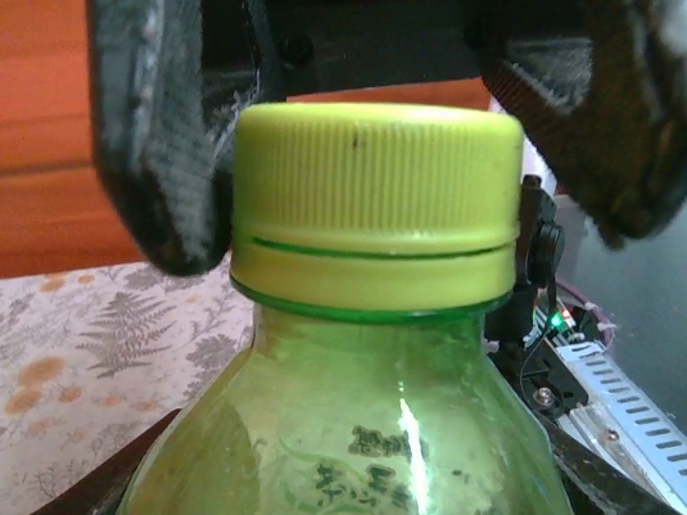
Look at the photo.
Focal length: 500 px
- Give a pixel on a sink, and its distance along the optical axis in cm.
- I can't find the sink in this picture.
